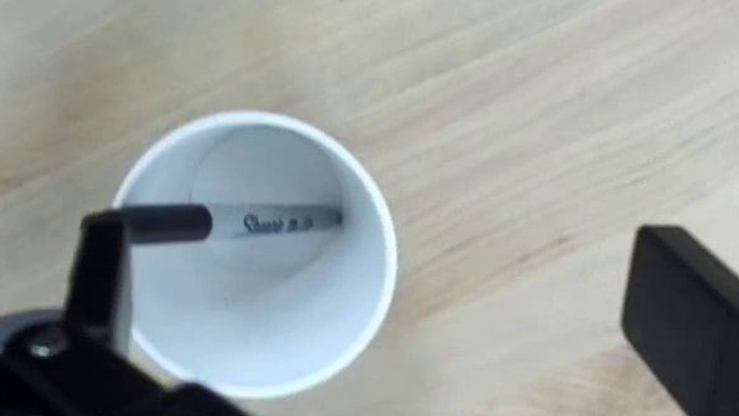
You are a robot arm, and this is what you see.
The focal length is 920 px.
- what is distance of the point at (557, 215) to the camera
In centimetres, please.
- 39.0 centimetres
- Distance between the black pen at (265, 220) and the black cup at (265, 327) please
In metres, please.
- 0.043 metres
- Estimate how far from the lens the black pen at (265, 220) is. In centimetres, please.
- 32.0 centimetres
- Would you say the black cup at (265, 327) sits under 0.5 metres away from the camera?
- Yep
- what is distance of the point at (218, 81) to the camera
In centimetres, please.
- 37.2 centimetres
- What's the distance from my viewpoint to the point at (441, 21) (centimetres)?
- 37.3 centimetres
